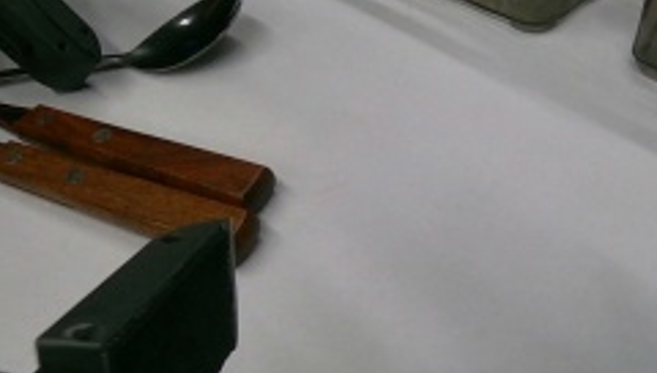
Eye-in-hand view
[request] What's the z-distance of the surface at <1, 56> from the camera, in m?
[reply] 0.266
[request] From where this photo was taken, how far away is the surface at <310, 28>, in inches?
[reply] 9.7
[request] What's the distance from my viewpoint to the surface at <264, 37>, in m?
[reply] 0.247
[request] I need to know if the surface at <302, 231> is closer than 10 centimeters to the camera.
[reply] no
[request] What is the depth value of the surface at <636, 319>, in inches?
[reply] 5.3
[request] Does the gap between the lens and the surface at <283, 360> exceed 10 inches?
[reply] no
